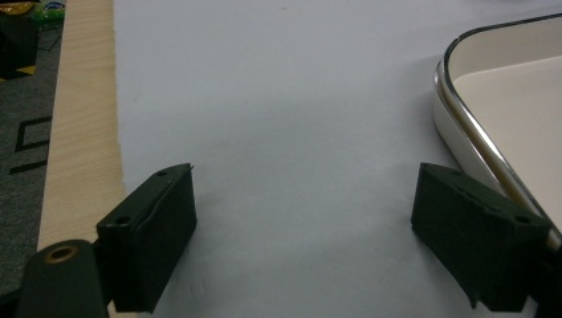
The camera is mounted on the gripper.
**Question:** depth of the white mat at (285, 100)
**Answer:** 5.2 inches.

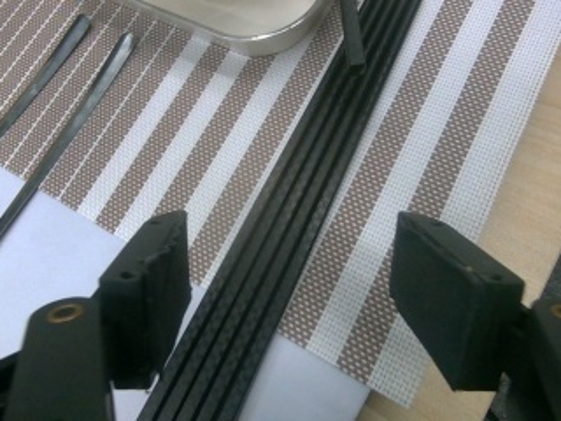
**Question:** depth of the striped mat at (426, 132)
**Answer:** 6.1 inches.

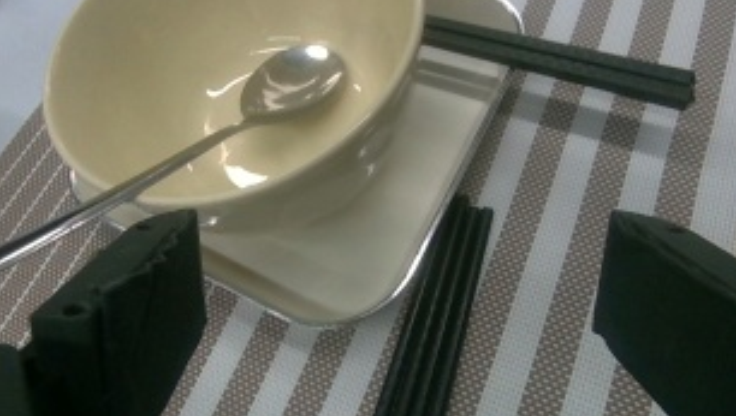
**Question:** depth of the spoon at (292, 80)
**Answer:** 7.8 inches.

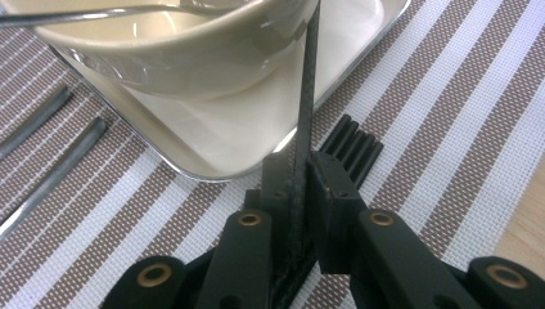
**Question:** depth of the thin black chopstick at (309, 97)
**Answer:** 4.4 inches.

